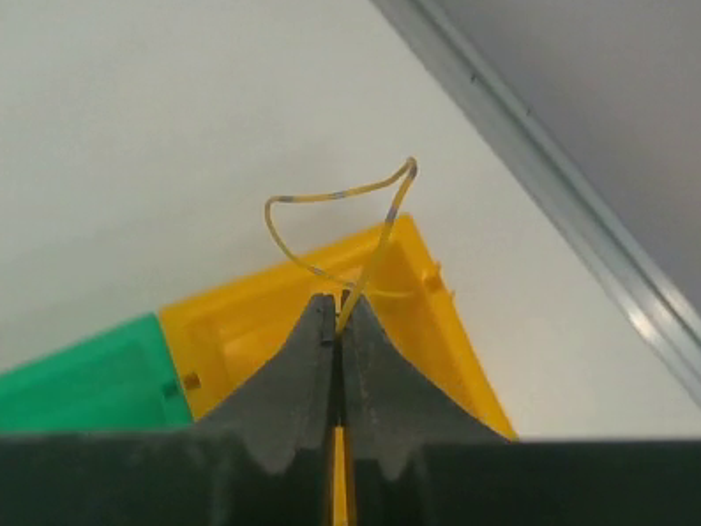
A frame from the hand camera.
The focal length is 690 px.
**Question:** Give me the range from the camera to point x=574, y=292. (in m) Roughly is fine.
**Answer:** ~0.38m

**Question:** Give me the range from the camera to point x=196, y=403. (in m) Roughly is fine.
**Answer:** ~0.28m

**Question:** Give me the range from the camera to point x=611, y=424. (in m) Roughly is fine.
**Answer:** ~0.36m

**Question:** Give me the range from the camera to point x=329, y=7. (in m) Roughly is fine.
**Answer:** ~0.42m

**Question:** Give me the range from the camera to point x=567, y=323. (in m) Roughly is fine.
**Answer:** ~0.37m

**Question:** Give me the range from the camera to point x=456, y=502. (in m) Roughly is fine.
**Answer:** ~0.03m

